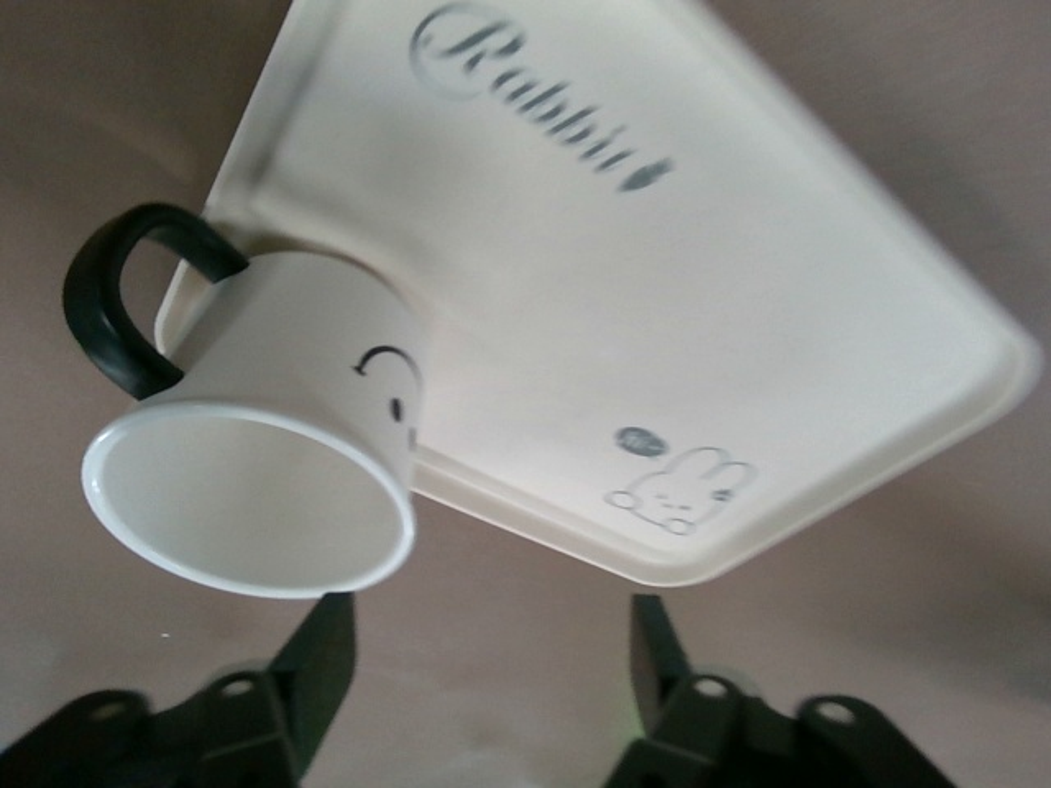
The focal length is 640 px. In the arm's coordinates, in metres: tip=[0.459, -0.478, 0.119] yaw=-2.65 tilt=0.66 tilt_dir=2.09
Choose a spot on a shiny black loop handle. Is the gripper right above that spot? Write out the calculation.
Shiny black loop handle: at (104, 329)
Going straight down, the gripper lands at: (496, 354)
Error right in the picture ≈ -0.093 m
Error up in the picture ≈ 0.066 m
Picture right, in the arm's axes = (cos(yaw), sin(yaw)) = (cos(-2.65), sin(-2.65)) = (-0.882, -0.472)
Picture up, in the arm's axes = (-sin(yaw), cos(yaw)) = (0.472, -0.882)
Move = error right · picture right + error up · picture up = -0.093 · (-0.882, -0.472) + 0.066 · (0.472, -0.882) = (0.113, -0.014) m
Target = tip + move = (0.459, -0.478) + (0.113, -0.014) = (0.572, -0.492) m
Length of the move = √(0.113² + (-0.014)²) = 0.114 m
Lined up (within 0.02 m)? 0.114 ≥ 0.02, so no
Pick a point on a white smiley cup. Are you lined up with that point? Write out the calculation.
White smiley cup: at (253, 475)
Going straight down, the gripper lands at: (496, 354)
Error right in the picture ≈ -0.090 m
Error up in the picture ≈ -0.020 m
Picture right, in the arm's axes = (cos(yaw), sin(yaw)) = (cos(-2.65), sin(-2.65)) = (-0.882, -0.472)
Picture up, in the arm's axes = (-sin(yaw), cos(yaw)) = (0.472, -0.882)
Move = error right · picture right + error up · picture up = -0.090 · (-0.882, -0.472) + (-0.020) · (0.472, -0.882) = (0.070, 0.060) m
Target = tip + move = (0.459, -0.478) + (0.070, 0.060) = (0.529, -0.418) m
Length of the move = √(0.070² + 0.060²) = 0.092 m
Lined up (within 0.02 m)? 0.092 ≥ 0.02, so no
